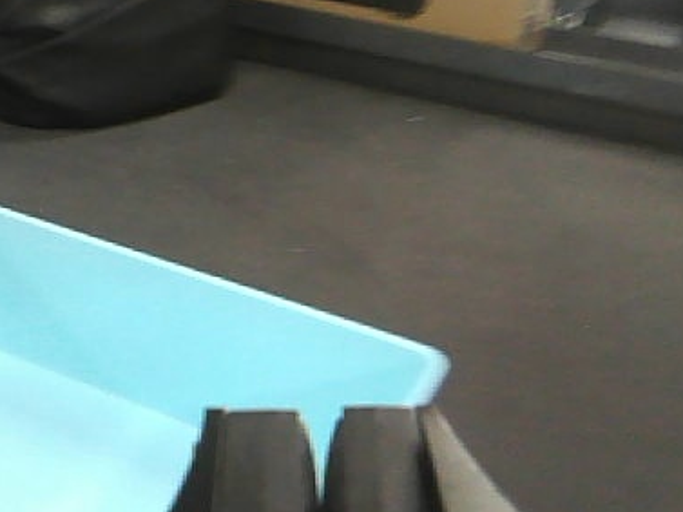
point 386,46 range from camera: 106 cm
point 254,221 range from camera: 76 cm
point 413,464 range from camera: 10 cm
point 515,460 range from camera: 54 cm
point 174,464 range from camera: 50 cm
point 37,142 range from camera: 86 cm
